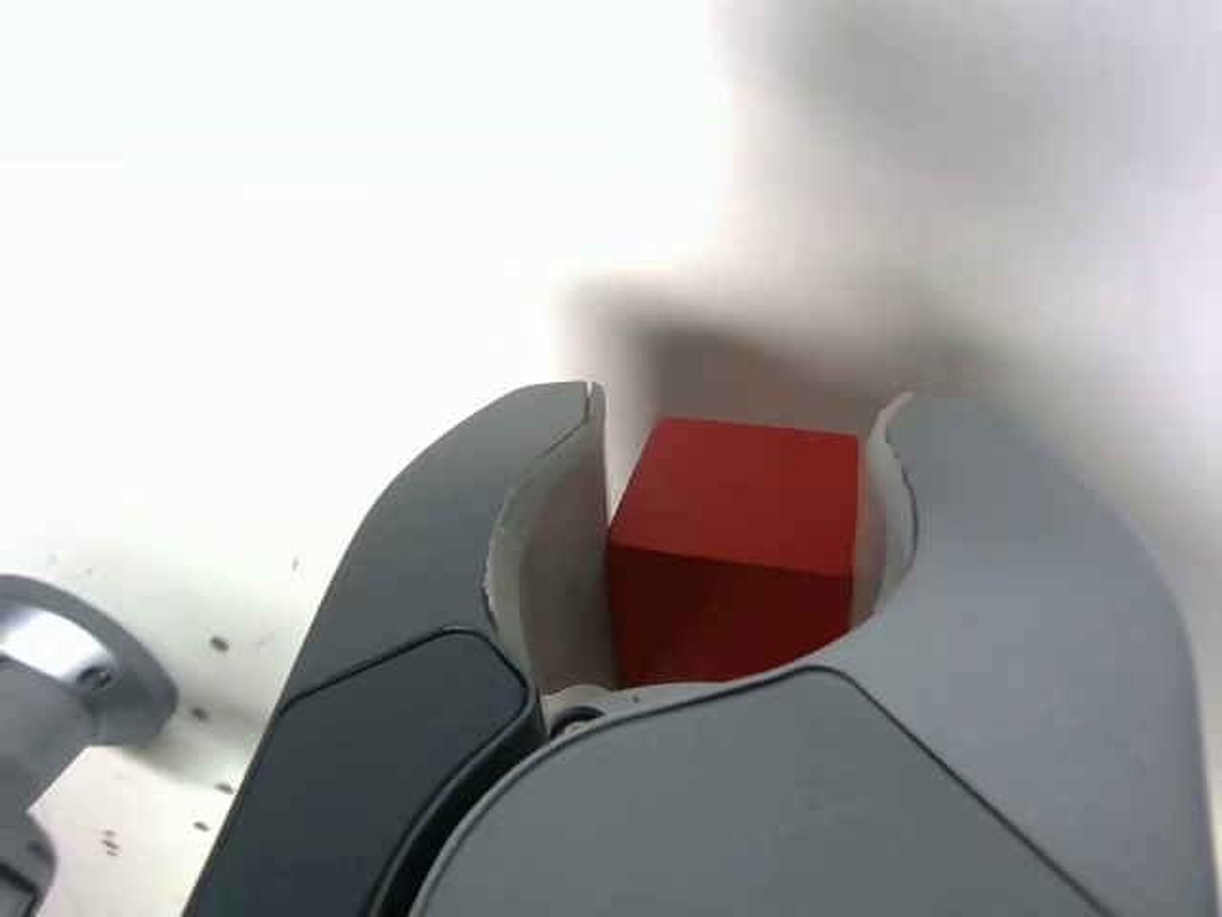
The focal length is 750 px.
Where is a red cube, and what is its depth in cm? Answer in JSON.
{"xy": [736, 520], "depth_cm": 12.1}
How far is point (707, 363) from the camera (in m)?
0.183
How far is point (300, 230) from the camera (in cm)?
19.0
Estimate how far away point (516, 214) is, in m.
0.173
